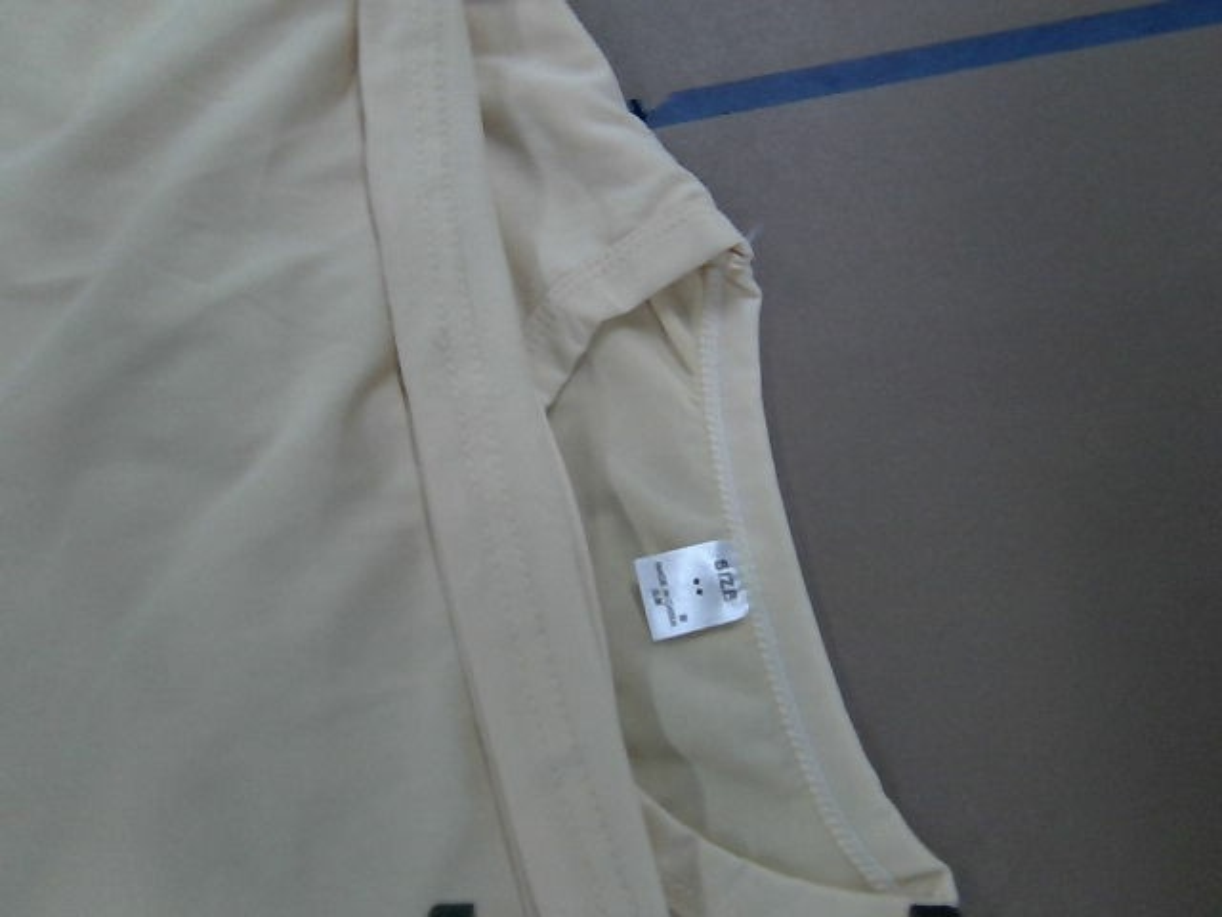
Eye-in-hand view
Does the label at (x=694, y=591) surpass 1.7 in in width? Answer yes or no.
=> No.
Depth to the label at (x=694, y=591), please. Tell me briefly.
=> 8.7 in or so.
